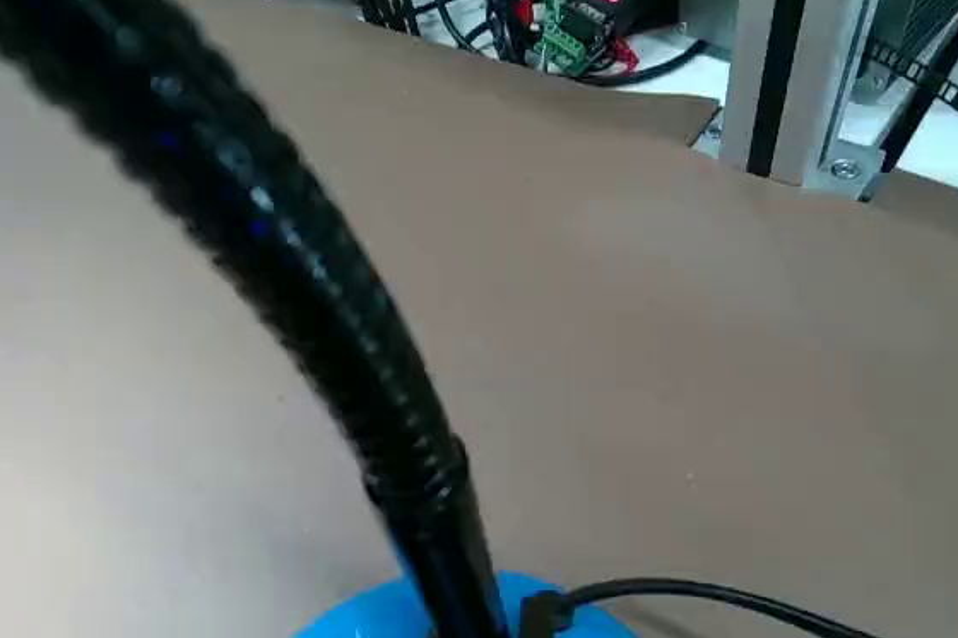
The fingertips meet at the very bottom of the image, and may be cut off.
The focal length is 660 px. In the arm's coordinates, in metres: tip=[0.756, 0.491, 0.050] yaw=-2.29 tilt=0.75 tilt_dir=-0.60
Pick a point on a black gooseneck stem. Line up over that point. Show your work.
Black gooseneck stem: pixel (353, 426)
Spot straight below the gripper: (499, 626)
Error right in the image ≈ 0.003 m
Error up in the image ≈ -0.014 m (as if seen from straight overhead; perspective puts the point's pixel above the landing spot)
Image right, in the arm's axes = (cos(yaw), sin(yaw)) = (cos(-2.29), sin(-2.29)) = (-0.659, -0.752)
Image up, in the arm's axes = (-sin(yaw), cos(yaw)) = (0.752, -0.659)
Move = error right · image right + error up · image up = 0.003 · (-0.659, -0.752) + (-0.014) · (0.752, -0.659) = (-0.013, 0.007) m
New position = tip + move = (0.756, 0.491) + (-0.013, 0.007) = (0.743, 0.498) m
Distance to move = √((-0.013)² + 0.007²) = 0.015 m
Lined up already (within 0.02 m)? 0.015 < 0.02, so yes
